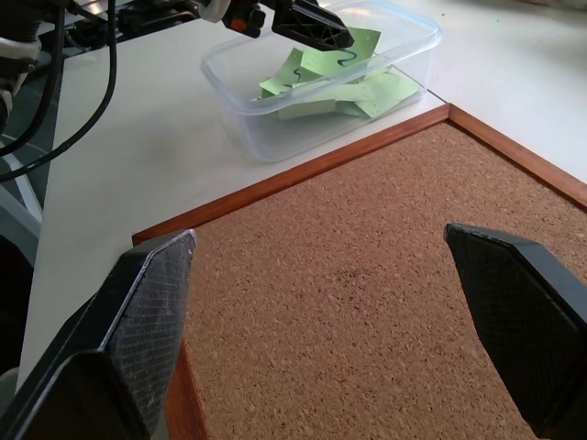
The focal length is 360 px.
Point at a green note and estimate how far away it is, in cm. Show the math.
Pixel: (323, 63)
Opposite edges: (301, 67), (379, 34)
Apparent size = √((379 − 301)² + (67 − 34)²) = 85 px
Real size ≈ 7.8 cm
Distance = focal length × real size ÷ apparent size = 360 × 7.8 ÷ 85 = 33.0 cm
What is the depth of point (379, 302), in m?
0.209
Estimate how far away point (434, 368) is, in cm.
17.9
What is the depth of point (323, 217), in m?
0.262
